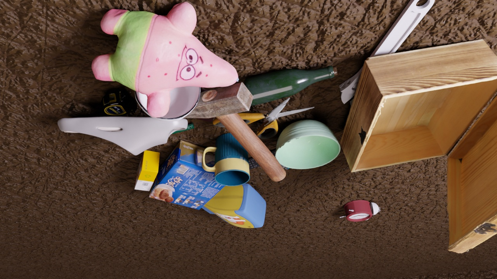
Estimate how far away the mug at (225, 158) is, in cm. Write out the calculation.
Edges: (227, 133), (227, 185)
Physical size parallel to the image plane ≈ 12.8 cm
Size in pixels = 185 − 133 = 52 px
Focal length ≈ 360 px
Depth = focal length × physical size ÷ size in pixels = 360 × 12.8 ÷ 52 = 88.6 cm
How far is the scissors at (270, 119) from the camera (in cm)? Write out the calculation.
Edges: (213, 124), (313, 106)
Physical size parallel to the image plane ≈ 21.9 cm
Size in pixels = √((313 − 213)² + (124 − 106)²) = 102 px
Depth = focal length × physical size ÷ size in pixels = 360 × 21.9 ÷ 102 = 77.3 cm
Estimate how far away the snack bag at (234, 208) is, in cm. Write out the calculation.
Edges: (201, 207), (266, 207)
Physical size parallel to the image plane ≈ 20.4 cm
Size in pixels = 266 − 201 = 65 px
Depth = focal length × physical size ÷ size in pixels = 360 × 20.4 ÷ 65 = 113.0 cm
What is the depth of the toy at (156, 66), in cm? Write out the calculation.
Edges: (91, 70), (236, 71)
Physical size parallel to the image plane ≈ 23.8 cm
Size in pixels = √((236 − 91)² + (71 − 70)²) = 145 px
Depth = focal length × physical size ÷ size in pixels = 360 × 23.8 ÷ 145 = 59.1 cm
